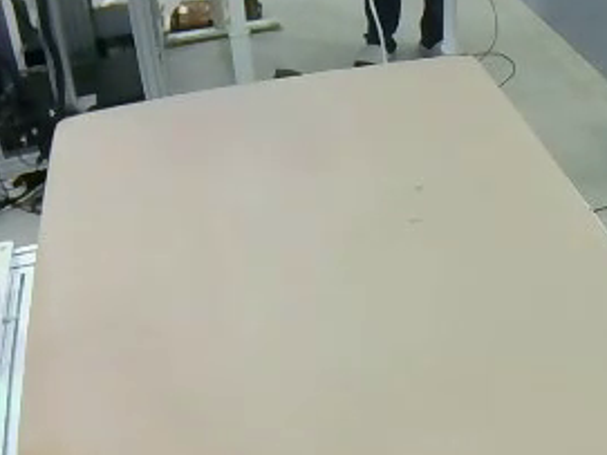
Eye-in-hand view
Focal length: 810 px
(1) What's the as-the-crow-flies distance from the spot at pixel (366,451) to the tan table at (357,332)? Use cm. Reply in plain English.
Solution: Around 13.5 cm.
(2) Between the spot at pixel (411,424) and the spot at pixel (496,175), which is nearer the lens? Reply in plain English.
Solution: The spot at pixel (411,424), by the look of it.
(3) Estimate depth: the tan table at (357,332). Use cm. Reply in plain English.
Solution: Its depth is about 72.9 cm.
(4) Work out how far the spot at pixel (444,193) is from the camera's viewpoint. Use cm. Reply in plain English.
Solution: 88.5 cm.
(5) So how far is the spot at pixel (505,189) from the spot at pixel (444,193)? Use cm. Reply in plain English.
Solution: roughly 6.9 cm
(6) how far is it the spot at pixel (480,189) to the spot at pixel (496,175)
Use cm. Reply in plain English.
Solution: Around 3.4 cm.
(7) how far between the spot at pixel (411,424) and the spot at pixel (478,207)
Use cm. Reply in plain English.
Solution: 30.5 cm
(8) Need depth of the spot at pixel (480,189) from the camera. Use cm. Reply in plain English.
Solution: Somewhere near 88.9 cm.
